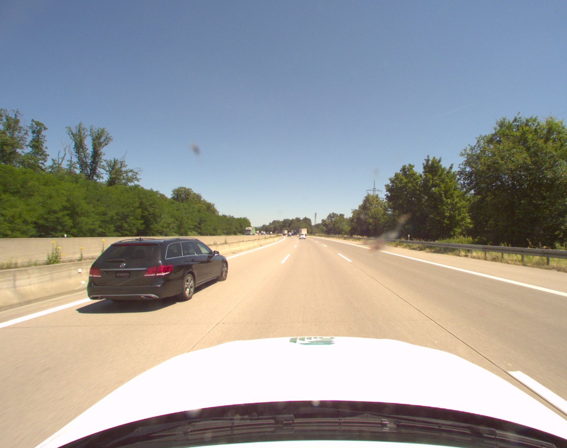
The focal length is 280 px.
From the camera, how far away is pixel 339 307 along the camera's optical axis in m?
5.55

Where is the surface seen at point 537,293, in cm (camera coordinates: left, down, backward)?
(-609, 163, -608)

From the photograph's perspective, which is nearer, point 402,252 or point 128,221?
point 402,252

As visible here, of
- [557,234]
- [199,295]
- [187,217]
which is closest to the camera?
[199,295]

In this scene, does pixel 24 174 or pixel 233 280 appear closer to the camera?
pixel 233 280

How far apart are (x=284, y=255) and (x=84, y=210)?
32.2m

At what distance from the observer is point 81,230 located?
38.4 m

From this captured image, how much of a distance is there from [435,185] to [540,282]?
26.5 m

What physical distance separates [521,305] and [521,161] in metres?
16.1

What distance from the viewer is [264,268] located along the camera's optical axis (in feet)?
42.1

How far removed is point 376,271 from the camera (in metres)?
10.6

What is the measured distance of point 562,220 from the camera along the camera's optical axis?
15.2 metres

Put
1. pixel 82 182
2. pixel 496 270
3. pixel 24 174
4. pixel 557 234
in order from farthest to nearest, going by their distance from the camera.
pixel 82 182 > pixel 24 174 > pixel 557 234 > pixel 496 270

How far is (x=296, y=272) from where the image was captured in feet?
35.9

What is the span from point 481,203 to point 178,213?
63285 millimetres

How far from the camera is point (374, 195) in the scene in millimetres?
62799

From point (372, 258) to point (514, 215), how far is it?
1159 centimetres

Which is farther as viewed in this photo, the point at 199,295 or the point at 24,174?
the point at 24,174

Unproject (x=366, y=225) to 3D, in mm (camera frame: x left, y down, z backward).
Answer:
(-18459, 297, -60020)

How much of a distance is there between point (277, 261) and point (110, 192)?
142 feet

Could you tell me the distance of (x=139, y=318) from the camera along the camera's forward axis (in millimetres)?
5004

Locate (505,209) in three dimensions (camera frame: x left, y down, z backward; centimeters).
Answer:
(-1491, -96, -1745)

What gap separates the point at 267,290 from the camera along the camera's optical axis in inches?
299
